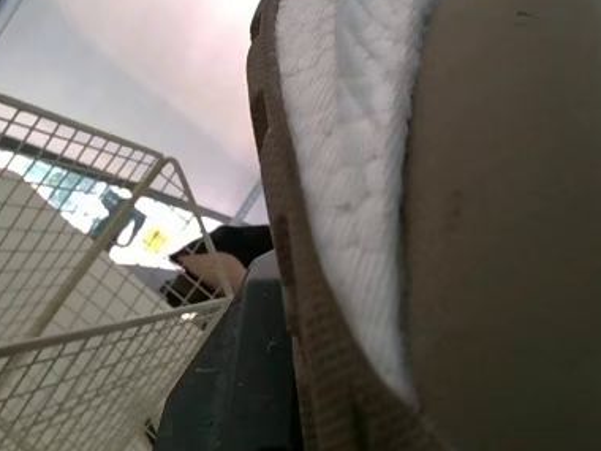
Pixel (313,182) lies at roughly 6.7 centimeters from the camera.
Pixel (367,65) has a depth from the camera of 7.3 centimeters.
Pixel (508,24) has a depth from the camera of 7.4 centimeters.
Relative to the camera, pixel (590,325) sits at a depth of 6.4 centimeters.
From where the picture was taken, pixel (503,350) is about 6.4 centimeters away.
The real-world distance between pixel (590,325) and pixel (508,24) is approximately 3.6 centimeters.
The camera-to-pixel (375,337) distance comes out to 6.8 centimeters.
